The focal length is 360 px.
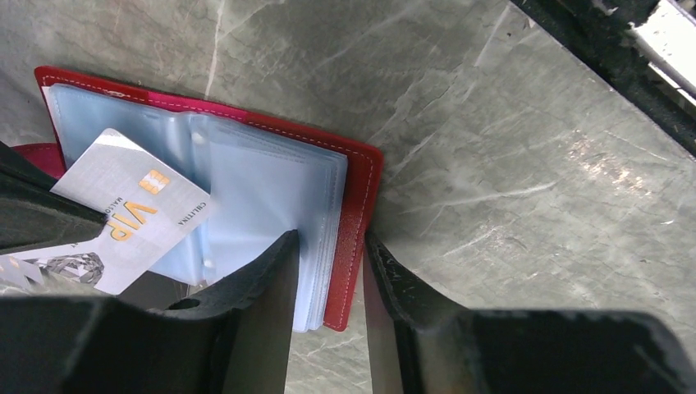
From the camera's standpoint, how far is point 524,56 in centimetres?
10.3

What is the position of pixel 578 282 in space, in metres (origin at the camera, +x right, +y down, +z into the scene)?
(0.087, 0.031, 0.131)

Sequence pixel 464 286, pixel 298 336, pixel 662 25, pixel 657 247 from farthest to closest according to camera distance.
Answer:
pixel 298 336
pixel 464 286
pixel 657 247
pixel 662 25

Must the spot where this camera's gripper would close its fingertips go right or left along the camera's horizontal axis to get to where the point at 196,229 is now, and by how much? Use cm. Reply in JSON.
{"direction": "left", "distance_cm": 6.6}

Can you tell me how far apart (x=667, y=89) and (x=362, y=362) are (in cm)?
17.7

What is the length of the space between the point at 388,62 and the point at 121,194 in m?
0.123

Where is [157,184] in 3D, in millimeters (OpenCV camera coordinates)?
(-80, -6, 149)

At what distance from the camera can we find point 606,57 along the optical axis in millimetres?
97

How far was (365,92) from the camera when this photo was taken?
0.124 meters

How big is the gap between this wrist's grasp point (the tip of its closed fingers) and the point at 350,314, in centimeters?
5.3

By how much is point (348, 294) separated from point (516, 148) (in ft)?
0.326

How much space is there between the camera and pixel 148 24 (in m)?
0.139

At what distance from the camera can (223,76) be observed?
139mm

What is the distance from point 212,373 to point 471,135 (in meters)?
0.102

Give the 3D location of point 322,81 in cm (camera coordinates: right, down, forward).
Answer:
(-0.9, -4.2, 12.7)

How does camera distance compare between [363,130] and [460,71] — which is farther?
[363,130]

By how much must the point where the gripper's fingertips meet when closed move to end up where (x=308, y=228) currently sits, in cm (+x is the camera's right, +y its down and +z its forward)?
(-1.0, -0.5, 0.1)

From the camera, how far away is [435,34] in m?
0.108

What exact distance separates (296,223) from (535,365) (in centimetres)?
12.6

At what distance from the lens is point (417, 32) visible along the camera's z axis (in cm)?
10.9

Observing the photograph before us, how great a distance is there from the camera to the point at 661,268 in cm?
11.9

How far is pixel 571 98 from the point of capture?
4.09 inches

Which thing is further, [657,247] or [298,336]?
[298,336]

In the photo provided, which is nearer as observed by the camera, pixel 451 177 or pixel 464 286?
pixel 451 177

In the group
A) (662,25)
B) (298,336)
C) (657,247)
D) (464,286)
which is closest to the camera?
(662,25)

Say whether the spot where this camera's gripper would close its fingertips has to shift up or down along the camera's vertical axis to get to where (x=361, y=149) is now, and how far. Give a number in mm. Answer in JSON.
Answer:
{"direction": "up", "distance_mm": 36}

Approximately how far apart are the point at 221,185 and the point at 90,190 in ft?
0.176
